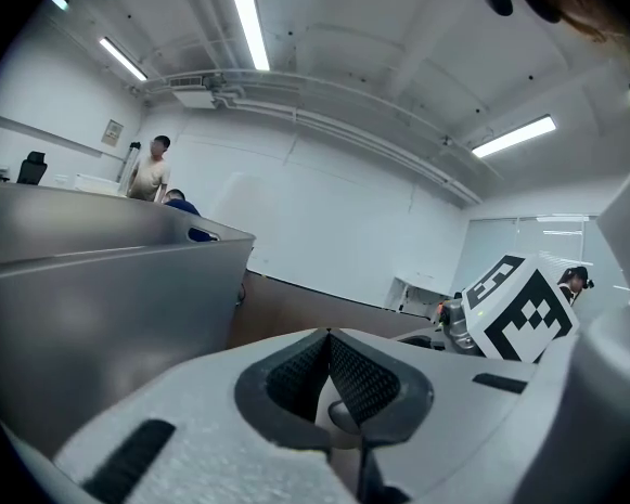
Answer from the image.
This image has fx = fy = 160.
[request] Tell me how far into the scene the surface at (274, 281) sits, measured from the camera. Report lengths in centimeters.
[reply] 74.6 cm or so.
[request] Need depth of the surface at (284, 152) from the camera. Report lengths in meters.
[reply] Roughly 2.649 m from the viewpoint.
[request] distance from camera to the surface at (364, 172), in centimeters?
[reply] It's roughly 272.3 cm from the lens.
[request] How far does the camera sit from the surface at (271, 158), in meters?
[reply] I'd say 2.650 m.
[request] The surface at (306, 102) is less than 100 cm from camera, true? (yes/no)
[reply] no
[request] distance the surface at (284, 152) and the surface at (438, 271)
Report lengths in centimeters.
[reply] It's about 381.1 cm.
